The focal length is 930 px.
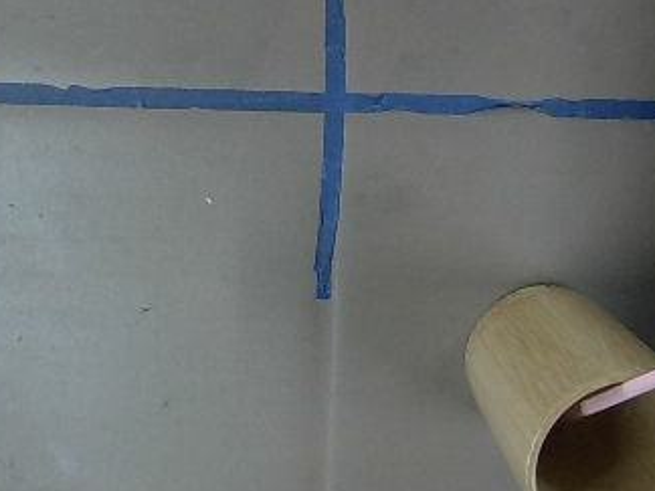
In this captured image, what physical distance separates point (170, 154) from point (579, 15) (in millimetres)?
213

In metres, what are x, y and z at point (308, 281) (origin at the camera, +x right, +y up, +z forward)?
(-0.010, -0.019, 0.483)

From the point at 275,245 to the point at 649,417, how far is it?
0.644ft

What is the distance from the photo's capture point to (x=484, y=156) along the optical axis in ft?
1.549

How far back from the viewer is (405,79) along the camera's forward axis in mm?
462

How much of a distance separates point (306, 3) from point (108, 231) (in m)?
0.152

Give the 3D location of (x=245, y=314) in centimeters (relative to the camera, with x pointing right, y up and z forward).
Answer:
(-4.3, -3.6, 48.6)

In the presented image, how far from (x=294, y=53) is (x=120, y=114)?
0.091 metres

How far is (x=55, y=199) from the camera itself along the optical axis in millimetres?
469

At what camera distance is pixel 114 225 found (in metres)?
0.473

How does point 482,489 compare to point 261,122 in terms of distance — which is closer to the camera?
point 261,122

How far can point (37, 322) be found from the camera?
48.3 cm

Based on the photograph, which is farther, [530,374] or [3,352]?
[3,352]

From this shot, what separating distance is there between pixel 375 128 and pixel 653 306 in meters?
0.174

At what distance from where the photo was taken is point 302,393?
1.628 ft

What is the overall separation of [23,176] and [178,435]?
15.8 centimetres

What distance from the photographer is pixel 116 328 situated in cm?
48.5

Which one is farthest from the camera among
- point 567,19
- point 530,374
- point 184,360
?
point 184,360

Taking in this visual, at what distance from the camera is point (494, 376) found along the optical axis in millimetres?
438

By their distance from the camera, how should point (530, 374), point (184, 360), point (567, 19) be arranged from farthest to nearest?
point (184, 360), point (567, 19), point (530, 374)

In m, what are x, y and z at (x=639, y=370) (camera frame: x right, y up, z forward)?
(0.122, -0.049, 0.369)

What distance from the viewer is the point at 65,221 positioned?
0.472 m

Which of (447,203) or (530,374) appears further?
(447,203)
